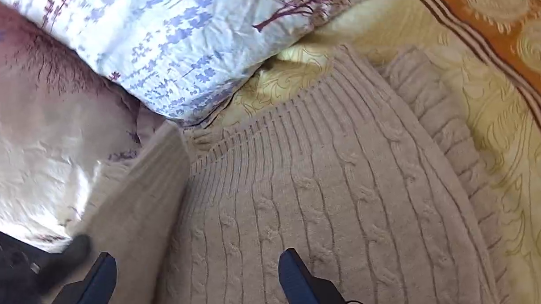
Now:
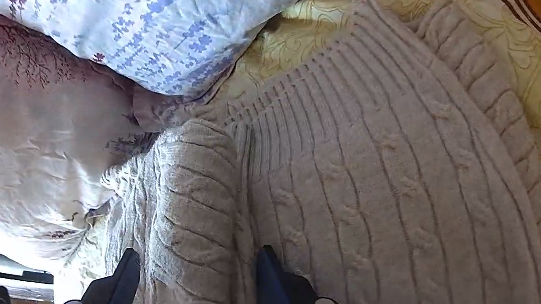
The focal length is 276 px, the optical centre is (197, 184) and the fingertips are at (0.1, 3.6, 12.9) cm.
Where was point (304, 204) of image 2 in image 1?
[280, 209]
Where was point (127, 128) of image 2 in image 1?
[129, 144]
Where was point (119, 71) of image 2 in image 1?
[131, 91]
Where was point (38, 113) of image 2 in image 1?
[51, 118]
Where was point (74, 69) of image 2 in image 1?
[89, 83]
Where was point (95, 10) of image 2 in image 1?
[120, 34]
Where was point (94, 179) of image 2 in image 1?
[92, 187]
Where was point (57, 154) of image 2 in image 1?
[62, 159]
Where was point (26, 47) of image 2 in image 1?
[49, 56]
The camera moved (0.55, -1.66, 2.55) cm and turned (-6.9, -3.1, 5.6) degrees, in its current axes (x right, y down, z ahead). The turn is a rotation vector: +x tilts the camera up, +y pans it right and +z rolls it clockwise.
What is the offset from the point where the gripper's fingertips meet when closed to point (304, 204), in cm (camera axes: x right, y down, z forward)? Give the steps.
Same point in image 1: (280, 209)
Lens distortion: small
Corrected for the turn = (280, 209) rotated by (6.9, 3.1, -5.6) degrees = (297, 167)
Shift in y = 167 - 204 = -37 px
Pixels from centre = 167 - 184 = -17 px
Depth = (focal length * move down - pixels from centre * move ahead) / shift = (276 * (-1.66) - (-17) * 2.55) / (-37) = (-458.16 - (-43.35)) / (-37) = -414.81 / (-37) = 11.2 cm
Right of the camera: about 4.6 cm
Down from the camera: about 0.9 cm
Offset = (right, down, depth) - fingertips = (4.6, 0.9, 11.2) - (0.1, 3.6, 12.9) = (4.5, -2.7, -1.7) cm
Would the fingertips close on that exact spot? no
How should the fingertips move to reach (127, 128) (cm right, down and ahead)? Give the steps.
Same point in image 1: (129, 144)
Lens distortion: too large to triangulate
Depth: about 26.3 cm
Right of the camera: about -6.9 cm
Down from the camera: about -5.6 cm
Offset = (right, down, depth) - fingertips = (-6.9, -5.6, 26.3) - (0.1, 3.6, 12.9) = (-7.0, -9.2, 13.4) cm
Would the fingertips close on that exact spot? no
